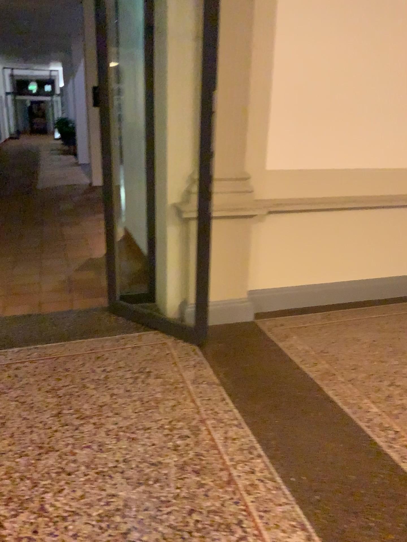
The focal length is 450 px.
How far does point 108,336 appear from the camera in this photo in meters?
3.07

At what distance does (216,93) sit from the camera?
2914mm

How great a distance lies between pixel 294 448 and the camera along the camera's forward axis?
2.08 m

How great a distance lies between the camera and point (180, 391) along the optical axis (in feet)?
8.16

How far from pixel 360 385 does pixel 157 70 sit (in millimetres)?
2330

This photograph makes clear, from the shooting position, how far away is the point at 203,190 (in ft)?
8.89

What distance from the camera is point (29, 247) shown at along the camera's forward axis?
4.98 m

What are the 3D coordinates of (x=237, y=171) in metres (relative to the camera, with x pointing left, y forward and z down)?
(-0.25, 3.20, -0.66)

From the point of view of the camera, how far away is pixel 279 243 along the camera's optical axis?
355 centimetres

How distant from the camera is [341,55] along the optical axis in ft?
10.6

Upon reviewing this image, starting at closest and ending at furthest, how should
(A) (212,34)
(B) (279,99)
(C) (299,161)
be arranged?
(A) (212,34), (B) (279,99), (C) (299,161)

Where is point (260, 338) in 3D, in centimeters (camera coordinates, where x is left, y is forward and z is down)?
(-40, 316, 51)

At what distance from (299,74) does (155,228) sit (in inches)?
58.4

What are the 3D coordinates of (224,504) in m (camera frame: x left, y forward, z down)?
(-0.09, 1.76, 0.93)

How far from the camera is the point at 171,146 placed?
301cm

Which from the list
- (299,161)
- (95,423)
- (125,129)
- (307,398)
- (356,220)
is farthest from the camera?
(125,129)

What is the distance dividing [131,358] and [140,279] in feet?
4.61

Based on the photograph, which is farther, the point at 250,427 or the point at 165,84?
the point at 165,84

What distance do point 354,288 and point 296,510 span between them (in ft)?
7.92

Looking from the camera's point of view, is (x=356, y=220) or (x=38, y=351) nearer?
(x=38, y=351)

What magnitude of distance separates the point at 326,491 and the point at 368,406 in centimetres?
70

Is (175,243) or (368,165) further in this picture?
(368,165)

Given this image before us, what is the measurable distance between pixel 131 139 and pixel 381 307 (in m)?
2.99
